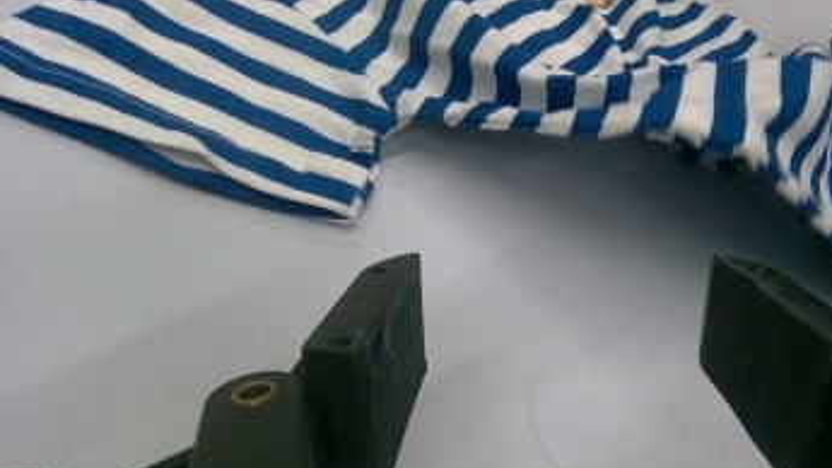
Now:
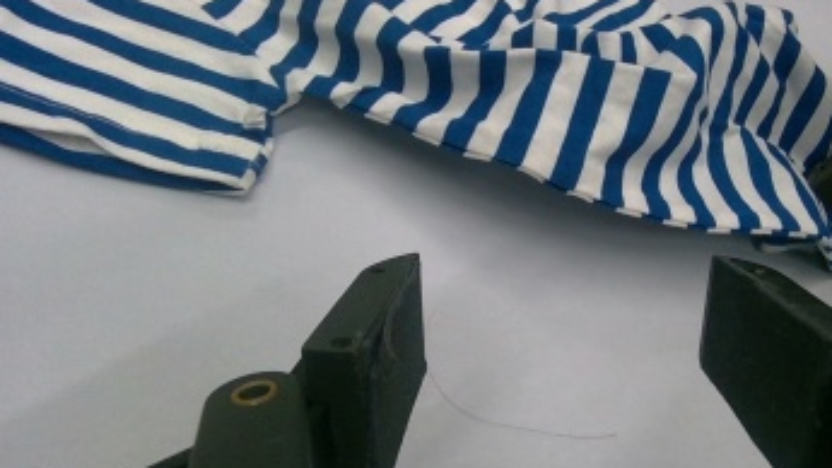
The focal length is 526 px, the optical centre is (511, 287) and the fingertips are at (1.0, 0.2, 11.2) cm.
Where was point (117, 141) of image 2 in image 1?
[228, 159]
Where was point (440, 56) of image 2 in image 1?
[564, 83]
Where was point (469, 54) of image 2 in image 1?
[594, 81]
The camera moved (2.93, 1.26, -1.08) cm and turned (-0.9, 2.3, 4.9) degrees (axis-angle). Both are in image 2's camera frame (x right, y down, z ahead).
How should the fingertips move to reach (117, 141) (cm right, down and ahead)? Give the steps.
Same point in image 1: (228, 159)
Lens distortion: small
Without the rotation = (228, 159) rotated by (0.9, -2.3, -4.9) degrees = (188, 173)
Parallax in x = 188 - 117 = 71 px
Pixels from centre = 188 - 511 = -323 px
Depth = (focal length * move right - pixels from centre * move ahead) / parallax = (526 * 2.93 - (-323) * (-1.08)) / 71 = (1541.18 - 348.84) / 71 = 1192.34 / 71 = 16.8 cm
Right of the camera ≈ -12.8 cm
Down from the camera ≈ -4.7 cm
From the fingertips = (right, down, depth) - fingertips = (-12.8, -4.7, 16.8) - (1.0, 0.2, 11.2) = (-13.8, -4.9, 5.6) cm
Would closing now pinch that exact spot? no
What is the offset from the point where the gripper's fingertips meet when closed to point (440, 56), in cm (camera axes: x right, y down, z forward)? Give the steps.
Same point in image 1: (564, 83)
Lens distortion: small
Without the rotation = (564, 83) rotated by (0.9, -2.3, -4.9) degrees = (525, 71)
Parallax in x = 525 - 440 = 85 px
Pixels from centre = 525 - 511 = 14 px
Depth = (focal length * move right - pixels from centre * move ahead) / parallax = (526 * 2.93 - 14 * (-1.08)) / 85 = (1541.18 - (-15.12)) / 85 = 1556.3 / 85 = 18.3 cm
Right of the camera = (x - centre x) * depth / focal length = (440 - 511) * 18.3 / 526 = -2.5 cm
Down from the camera = (y - centre y) * depth / focal length = (56 - 287) * 18.3 / 526 = -8.0 cm
From the fingertips = (right, down, depth) - fingertips = (-2.5, -8.0, 18.3) - (1.0, 0.2, 11.2) = (-3.5, -8.2, 7.1) cm
Would closing now pinch that exact spot? no
